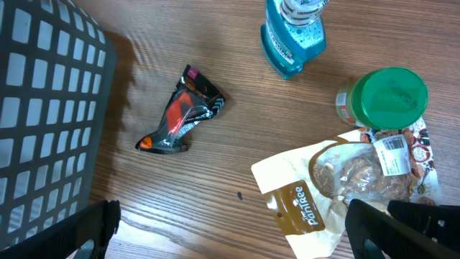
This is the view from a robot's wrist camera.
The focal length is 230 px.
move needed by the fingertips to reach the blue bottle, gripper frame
right: 5.3 centimeters / up: 5.7 centimeters / forward: 14.0 centimeters
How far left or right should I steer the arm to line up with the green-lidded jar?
right: 15.8 centimeters
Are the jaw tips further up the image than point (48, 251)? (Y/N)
Y
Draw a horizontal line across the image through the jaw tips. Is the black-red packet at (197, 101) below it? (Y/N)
N
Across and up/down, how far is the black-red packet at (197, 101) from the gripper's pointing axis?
left: 4.6 centimeters / down: 3.5 centimeters
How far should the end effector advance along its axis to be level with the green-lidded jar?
approx. 15.9 centimeters
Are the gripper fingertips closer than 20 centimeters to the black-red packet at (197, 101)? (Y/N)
N
